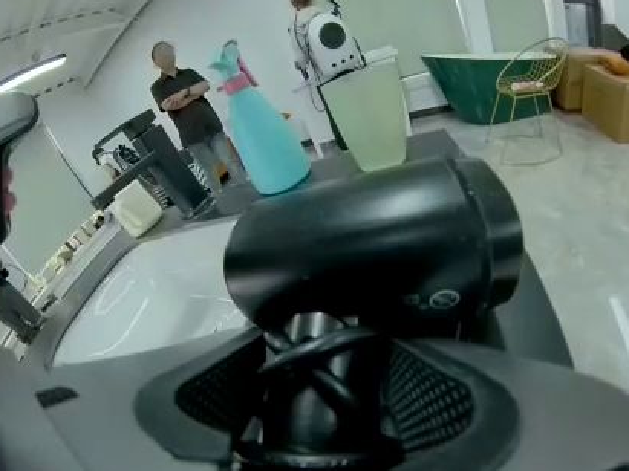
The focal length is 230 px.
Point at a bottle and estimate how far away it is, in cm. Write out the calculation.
Pixel: (256, 142)
Edge pixels: (229, 130), (275, 107)
Span in pixels = sqrt((275 - 229)^2 + (130 - 107)^2) = 51 px
Real span ≈ 5.9 cm
Depth = focal length * real span / span in pixels = 230 * 5.9 / 51 = 26.6 cm
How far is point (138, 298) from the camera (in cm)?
34.1
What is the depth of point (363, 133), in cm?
22.6
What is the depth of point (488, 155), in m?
1.414
